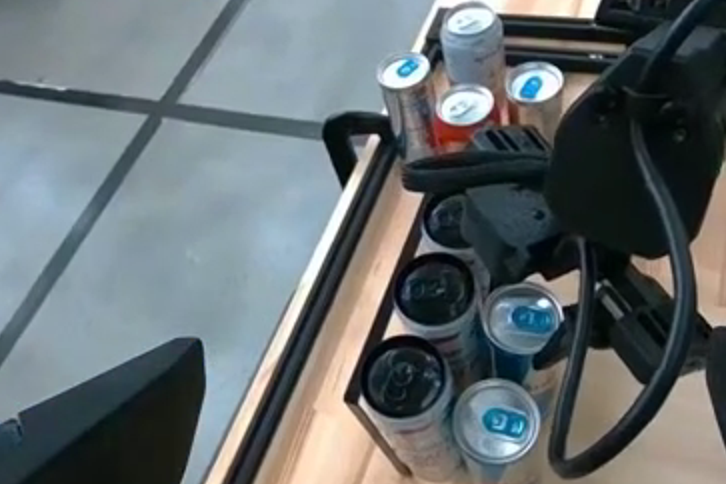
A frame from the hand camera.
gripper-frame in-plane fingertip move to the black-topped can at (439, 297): 1.0 inches right, then 4.5 inches down
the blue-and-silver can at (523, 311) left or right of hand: Right
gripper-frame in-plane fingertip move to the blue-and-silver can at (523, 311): 3.2 inches right, then 5.0 inches down
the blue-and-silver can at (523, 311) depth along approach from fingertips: 11.6 inches
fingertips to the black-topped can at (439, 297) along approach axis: 11.6 inches
